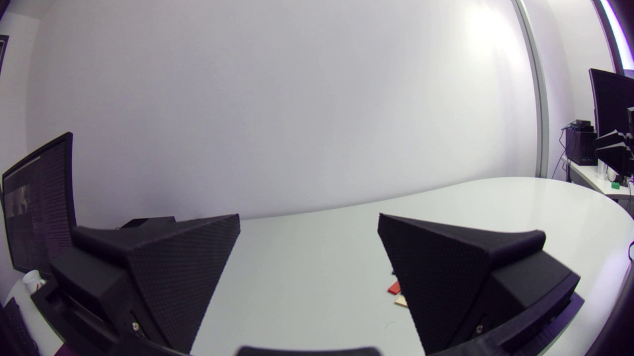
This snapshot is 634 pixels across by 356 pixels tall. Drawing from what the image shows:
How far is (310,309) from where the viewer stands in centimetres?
34.4

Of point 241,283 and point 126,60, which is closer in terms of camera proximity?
point 241,283

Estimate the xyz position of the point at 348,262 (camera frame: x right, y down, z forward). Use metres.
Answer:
(0.096, 0.232, 0.478)

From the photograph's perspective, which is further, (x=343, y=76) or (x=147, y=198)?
(x=147, y=198)

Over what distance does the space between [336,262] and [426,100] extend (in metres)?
0.68

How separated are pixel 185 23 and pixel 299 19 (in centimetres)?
43.8

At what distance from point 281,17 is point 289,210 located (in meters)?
0.71

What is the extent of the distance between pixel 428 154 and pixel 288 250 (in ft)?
2.11

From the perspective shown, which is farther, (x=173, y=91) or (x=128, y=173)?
(x=128, y=173)

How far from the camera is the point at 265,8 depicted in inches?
25.93

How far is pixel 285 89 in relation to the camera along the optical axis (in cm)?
73.7

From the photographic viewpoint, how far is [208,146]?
76.3 cm

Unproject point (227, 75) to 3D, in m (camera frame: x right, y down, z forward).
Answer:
(-0.281, -0.304, 0.712)

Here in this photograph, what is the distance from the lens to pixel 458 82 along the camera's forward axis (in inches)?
29.74

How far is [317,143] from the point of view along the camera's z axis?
78.2 cm

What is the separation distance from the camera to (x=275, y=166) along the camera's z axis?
2.604ft

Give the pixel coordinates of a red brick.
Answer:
[394, 288]

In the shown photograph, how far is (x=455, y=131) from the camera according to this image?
0.80 m
